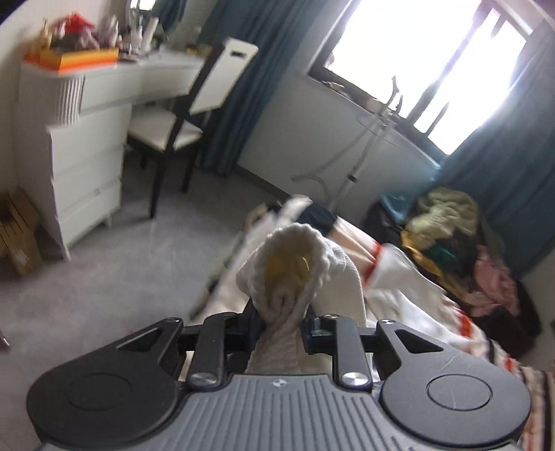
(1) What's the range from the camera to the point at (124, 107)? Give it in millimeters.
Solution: about 735 millimetres
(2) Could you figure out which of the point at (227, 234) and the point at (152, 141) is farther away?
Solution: the point at (227, 234)
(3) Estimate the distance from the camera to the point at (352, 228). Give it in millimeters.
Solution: about 688 millimetres
